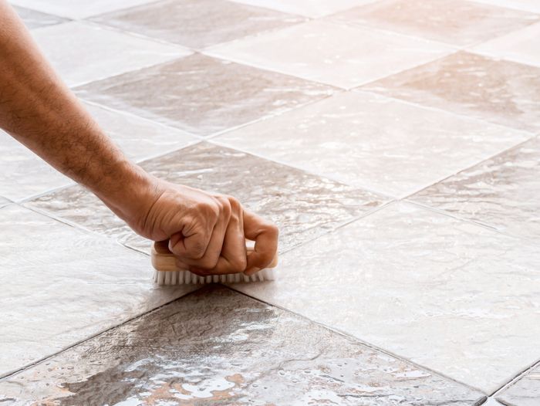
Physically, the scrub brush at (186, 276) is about 0.14 m in length.
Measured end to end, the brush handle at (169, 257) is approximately 0.15 m.
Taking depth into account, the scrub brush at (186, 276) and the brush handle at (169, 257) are 0.03 m apart.
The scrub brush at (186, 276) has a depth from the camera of 1.70 m.
